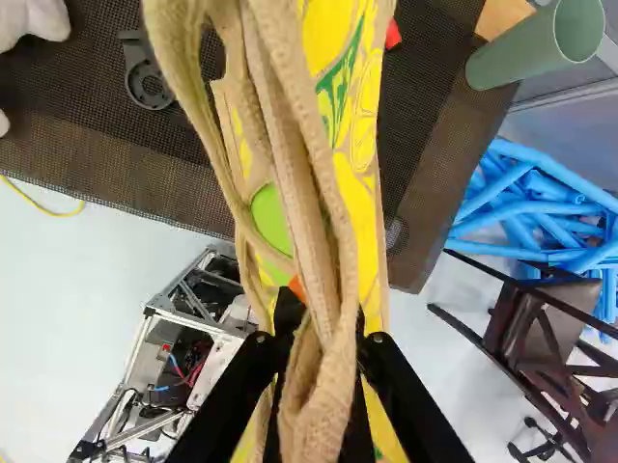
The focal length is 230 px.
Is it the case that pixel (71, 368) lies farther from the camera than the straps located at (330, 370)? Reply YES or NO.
YES.

